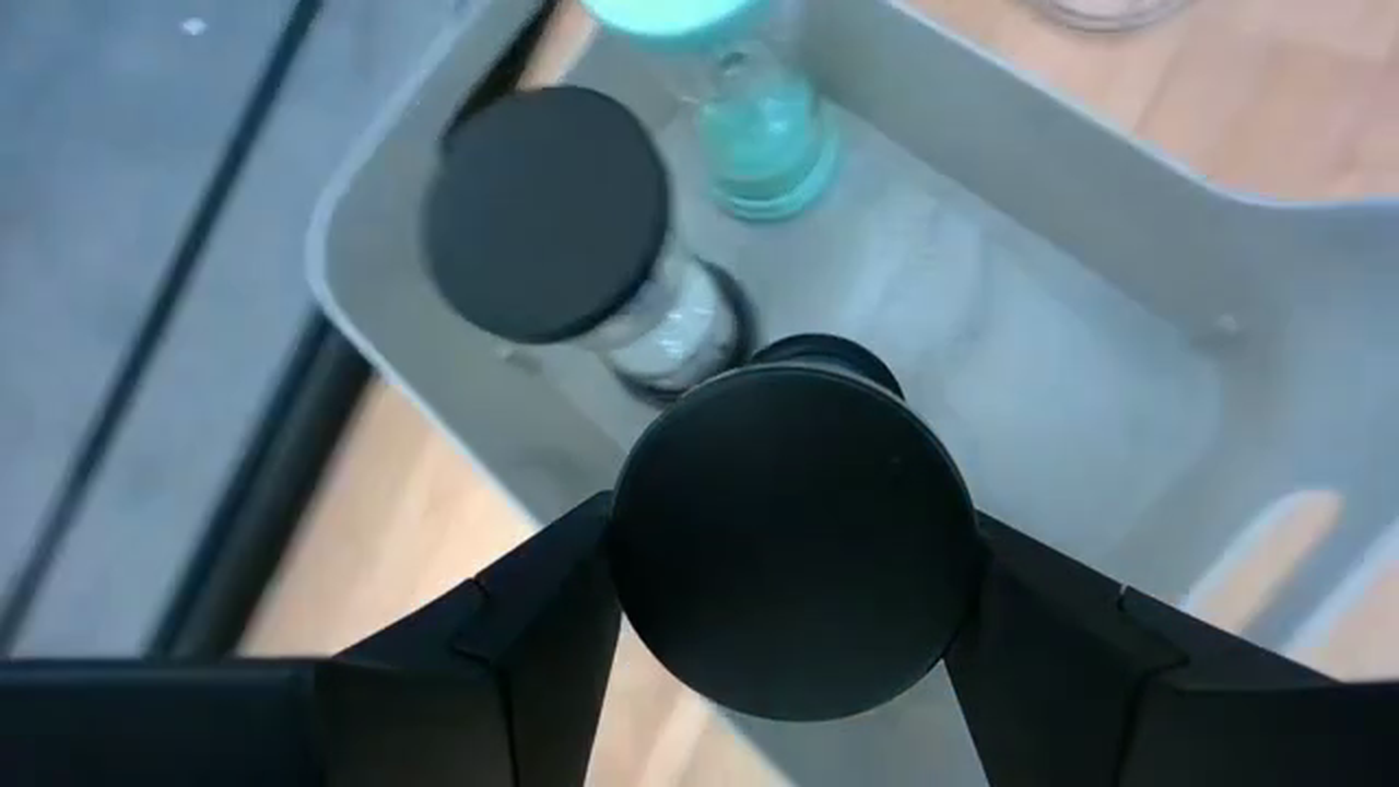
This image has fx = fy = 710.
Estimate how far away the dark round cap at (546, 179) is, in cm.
12.6
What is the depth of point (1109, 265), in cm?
18.2
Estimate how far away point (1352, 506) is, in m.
0.11
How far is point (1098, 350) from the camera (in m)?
0.19
